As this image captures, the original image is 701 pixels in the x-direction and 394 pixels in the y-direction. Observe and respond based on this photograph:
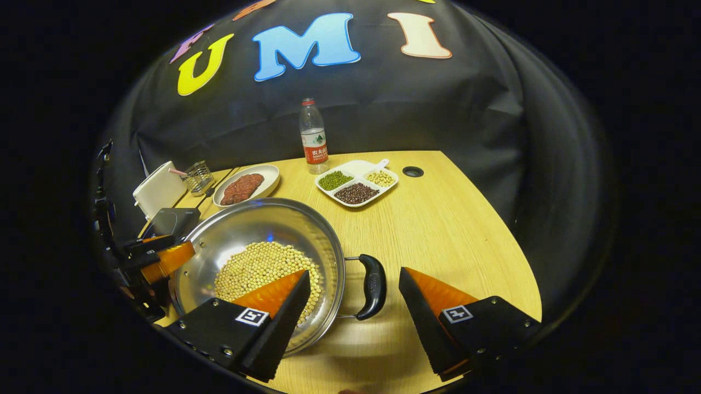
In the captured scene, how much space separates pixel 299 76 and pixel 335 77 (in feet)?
0.369

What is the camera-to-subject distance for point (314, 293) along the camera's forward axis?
7.27 inches

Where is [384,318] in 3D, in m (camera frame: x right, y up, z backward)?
(0.038, -0.154, -0.158)

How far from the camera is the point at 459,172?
38.7 cm

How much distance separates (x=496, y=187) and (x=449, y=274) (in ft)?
1.639

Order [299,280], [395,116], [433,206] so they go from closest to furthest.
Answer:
[299,280]
[433,206]
[395,116]

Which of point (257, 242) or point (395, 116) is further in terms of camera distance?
point (395, 116)

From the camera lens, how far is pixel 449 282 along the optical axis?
0.181m

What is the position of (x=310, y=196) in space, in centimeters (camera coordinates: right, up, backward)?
(-8.9, 1.1, -37.8)

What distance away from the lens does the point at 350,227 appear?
0.290m

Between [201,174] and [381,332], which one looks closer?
[381,332]

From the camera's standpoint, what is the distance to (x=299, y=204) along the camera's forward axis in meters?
0.238

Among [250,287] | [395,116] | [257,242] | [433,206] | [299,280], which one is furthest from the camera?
[395,116]

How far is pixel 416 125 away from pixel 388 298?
502 mm

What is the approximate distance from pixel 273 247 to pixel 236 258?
0.243 ft

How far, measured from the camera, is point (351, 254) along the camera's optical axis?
245 millimetres

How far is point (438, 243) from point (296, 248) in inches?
8.39

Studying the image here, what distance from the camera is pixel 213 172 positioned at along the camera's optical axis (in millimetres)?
579

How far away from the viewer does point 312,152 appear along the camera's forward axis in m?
0.416

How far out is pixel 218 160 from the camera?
0.548 m

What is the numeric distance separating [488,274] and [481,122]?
499mm

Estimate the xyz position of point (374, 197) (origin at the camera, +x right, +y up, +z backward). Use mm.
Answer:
(45, 8, -326)

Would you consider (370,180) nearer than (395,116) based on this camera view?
Yes
